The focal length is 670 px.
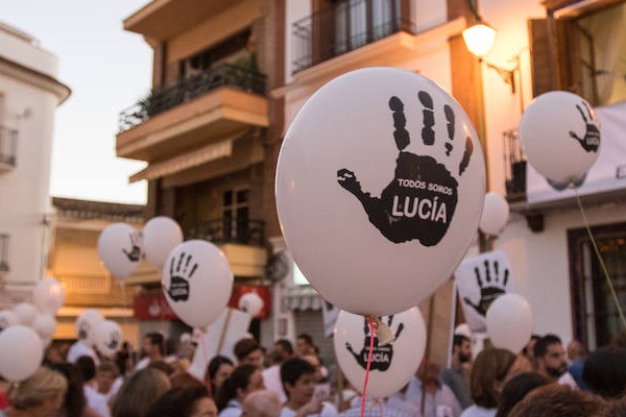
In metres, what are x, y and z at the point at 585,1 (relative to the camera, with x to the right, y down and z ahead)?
(3.79, -2.88, 9.24)

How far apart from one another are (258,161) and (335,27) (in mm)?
3193

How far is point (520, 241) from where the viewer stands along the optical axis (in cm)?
963

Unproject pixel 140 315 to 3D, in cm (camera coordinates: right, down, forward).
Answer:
(-404, 251, 1586)

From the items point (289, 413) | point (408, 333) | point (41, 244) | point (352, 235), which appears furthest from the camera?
point (41, 244)

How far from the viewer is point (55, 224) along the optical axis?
885 inches

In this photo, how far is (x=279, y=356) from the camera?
751 cm

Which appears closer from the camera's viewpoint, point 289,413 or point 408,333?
point 408,333

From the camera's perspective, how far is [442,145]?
1871mm

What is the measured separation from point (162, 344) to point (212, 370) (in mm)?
3253

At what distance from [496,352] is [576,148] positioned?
4.24ft

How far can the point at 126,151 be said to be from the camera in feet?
52.5

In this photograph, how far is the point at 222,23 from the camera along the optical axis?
52.0 ft

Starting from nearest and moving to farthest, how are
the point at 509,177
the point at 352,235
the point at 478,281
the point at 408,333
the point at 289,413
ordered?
the point at 352,235
the point at 408,333
the point at 289,413
the point at 478,281
the point at 509,177

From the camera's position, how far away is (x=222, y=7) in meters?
15.8

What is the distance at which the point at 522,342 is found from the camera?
186 inches

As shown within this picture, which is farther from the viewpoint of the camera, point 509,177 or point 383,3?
point 383,3

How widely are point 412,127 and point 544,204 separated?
25.4ft

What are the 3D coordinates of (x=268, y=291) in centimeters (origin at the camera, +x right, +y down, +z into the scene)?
(-88, 165, 1341)

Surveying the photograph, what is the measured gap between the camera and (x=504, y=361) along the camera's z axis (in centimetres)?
362

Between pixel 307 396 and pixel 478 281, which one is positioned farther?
pixel 478 281

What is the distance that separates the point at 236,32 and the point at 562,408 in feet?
47.2

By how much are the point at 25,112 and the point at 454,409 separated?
1885 centimetres
